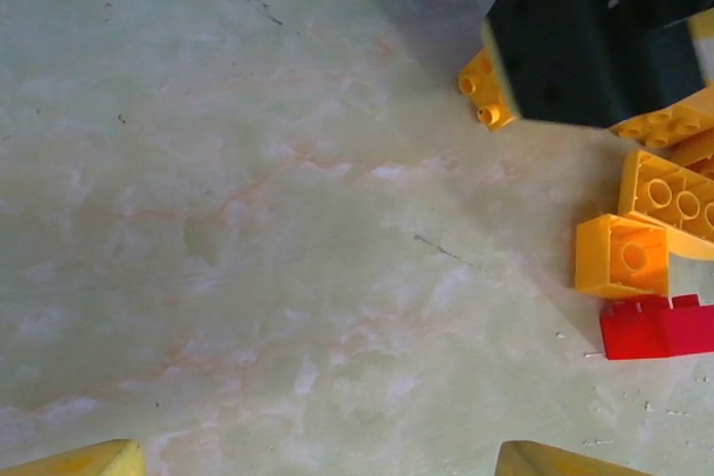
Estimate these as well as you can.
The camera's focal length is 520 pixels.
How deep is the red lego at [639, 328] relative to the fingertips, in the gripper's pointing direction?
I'd say 11.0 cm.
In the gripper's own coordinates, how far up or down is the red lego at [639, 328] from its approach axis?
It's 5.3 cm down.
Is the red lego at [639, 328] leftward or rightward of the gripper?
It's right for the red lego at [639, 328].
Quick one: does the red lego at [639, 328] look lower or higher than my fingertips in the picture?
The red lego at [639, 328] is higher in the picture.
